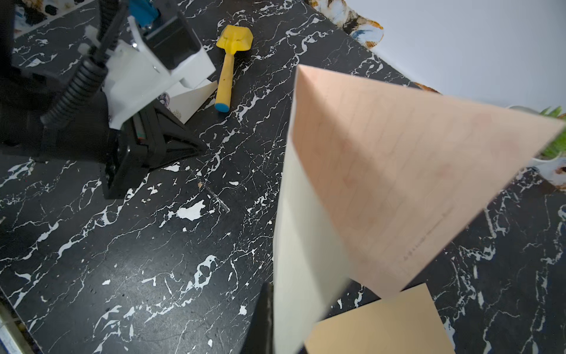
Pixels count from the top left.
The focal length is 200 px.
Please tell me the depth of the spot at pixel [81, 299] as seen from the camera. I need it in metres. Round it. ~0.25 metres
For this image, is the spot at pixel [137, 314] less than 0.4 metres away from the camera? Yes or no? Yes
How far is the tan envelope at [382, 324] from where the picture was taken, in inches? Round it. ~11 inches
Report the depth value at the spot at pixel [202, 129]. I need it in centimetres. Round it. ~34 centimetres
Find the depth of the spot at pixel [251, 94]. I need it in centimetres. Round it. ~38 centimetres
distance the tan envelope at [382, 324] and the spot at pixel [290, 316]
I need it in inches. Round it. ~11 inches
